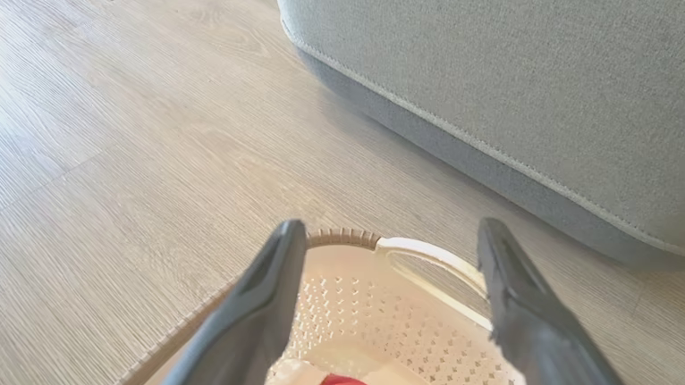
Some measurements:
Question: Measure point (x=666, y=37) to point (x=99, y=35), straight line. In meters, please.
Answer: About 0.803 m.

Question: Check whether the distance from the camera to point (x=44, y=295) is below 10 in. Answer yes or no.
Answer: No.

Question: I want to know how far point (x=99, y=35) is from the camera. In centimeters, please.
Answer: About 76.4 cm.

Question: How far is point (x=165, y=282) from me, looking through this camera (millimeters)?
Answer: About 475 mm.

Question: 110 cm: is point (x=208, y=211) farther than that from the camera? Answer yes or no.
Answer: No.

